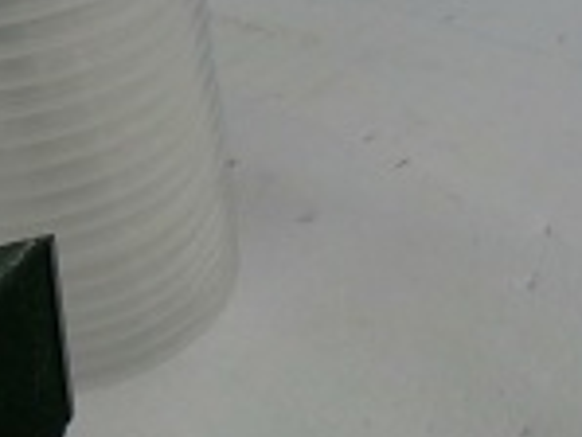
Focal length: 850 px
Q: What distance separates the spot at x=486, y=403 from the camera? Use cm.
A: 15.9 cm or so.
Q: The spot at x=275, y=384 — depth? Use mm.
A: The camera is 166 mm from the spot at x=275, y=384.
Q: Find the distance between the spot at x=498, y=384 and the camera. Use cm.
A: Roughly 16.3 cm.
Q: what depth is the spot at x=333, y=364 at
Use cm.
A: Maybe 16.9 cm.
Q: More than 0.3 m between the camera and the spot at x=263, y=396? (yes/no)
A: No
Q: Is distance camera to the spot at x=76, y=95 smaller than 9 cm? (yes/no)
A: No
